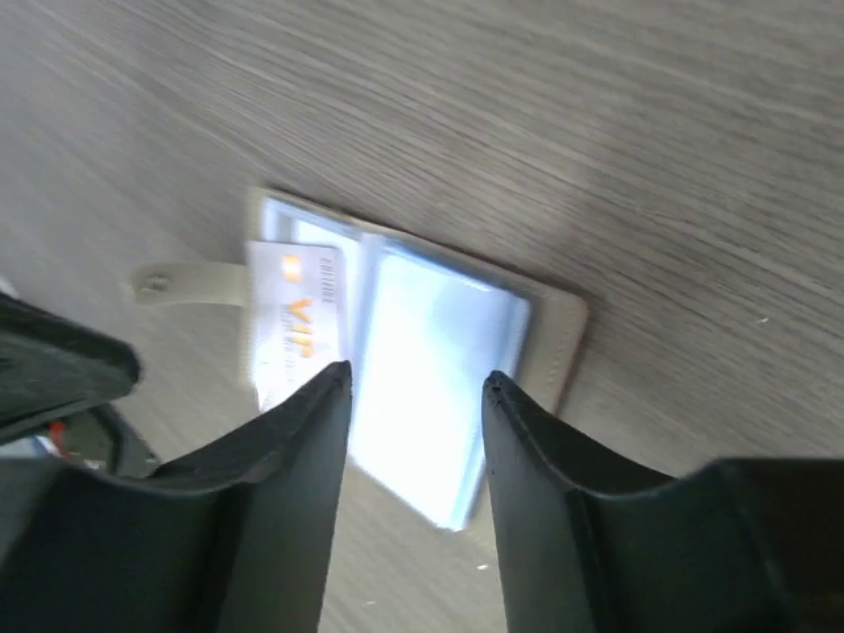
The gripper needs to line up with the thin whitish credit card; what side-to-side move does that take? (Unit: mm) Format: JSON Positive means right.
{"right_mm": -52}
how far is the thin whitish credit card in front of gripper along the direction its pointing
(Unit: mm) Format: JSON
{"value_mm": 71}
